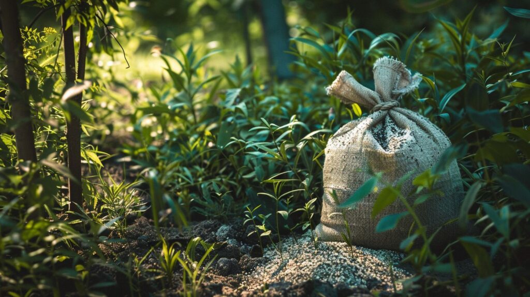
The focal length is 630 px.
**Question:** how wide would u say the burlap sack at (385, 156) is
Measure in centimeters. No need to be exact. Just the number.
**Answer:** 23

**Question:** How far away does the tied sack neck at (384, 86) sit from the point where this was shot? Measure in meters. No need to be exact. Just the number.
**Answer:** 1.15

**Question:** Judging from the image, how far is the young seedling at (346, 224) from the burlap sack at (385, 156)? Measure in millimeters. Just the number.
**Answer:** 133

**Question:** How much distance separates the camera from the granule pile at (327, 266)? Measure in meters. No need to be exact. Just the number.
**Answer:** 1.02

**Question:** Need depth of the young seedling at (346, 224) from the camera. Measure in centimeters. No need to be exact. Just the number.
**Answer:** 106

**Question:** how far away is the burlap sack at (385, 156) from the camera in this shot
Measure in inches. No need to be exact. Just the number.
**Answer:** 41

